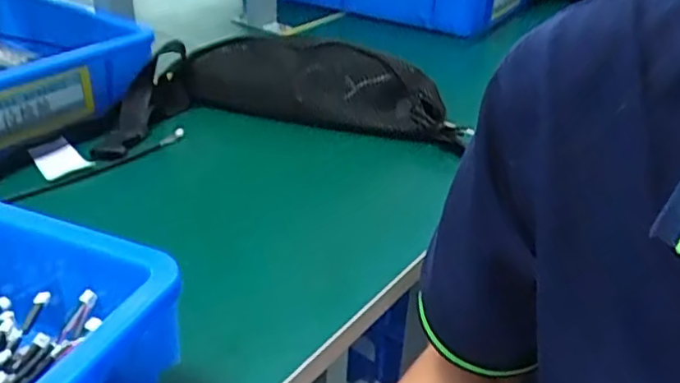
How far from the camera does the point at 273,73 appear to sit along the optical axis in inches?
25.42

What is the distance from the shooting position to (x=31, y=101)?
0.574 metres

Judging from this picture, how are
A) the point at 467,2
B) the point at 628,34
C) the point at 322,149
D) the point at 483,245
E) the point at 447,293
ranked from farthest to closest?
the point at 467,2, the point at 322,149, the point at 447,293, the point at 483,245, the point at 628,34

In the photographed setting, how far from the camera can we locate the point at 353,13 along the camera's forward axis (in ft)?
2.923

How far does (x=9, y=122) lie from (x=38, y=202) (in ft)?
0.321

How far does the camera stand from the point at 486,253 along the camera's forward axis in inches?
12.87

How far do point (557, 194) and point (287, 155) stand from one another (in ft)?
1.093

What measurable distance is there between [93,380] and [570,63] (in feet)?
0.804

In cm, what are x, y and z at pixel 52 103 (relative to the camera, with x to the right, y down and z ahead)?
(-26.7, -8.2, 59.3)

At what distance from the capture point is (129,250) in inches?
12.91

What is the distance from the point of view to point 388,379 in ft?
3.153

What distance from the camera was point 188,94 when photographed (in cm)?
66.6

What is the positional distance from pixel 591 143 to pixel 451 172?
0.320 metres

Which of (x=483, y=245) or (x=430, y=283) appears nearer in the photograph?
(x=483, y=245)

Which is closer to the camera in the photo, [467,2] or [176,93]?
[176,93]

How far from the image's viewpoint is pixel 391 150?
22.99 inches

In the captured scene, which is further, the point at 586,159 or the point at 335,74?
the point at 335,74

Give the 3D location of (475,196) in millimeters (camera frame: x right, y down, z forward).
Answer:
(70, 3, 331)

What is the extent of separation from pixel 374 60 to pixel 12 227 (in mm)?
379

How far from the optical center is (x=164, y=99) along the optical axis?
2.134 ft

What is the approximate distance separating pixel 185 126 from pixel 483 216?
1.171 ft

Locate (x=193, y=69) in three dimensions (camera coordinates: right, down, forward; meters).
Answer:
(-0.155, -0.129, 0.674)

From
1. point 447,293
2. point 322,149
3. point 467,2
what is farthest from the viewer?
point 467,2
